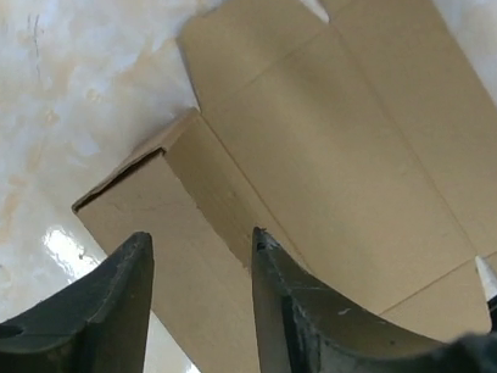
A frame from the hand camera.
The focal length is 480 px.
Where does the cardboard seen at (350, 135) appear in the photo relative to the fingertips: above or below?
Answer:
Above.
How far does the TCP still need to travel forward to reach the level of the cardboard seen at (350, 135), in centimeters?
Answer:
Approximately 12.4 centimeters.
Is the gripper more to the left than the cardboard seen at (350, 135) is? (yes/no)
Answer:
Yes.
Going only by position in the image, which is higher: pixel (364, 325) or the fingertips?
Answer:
The fingertips.
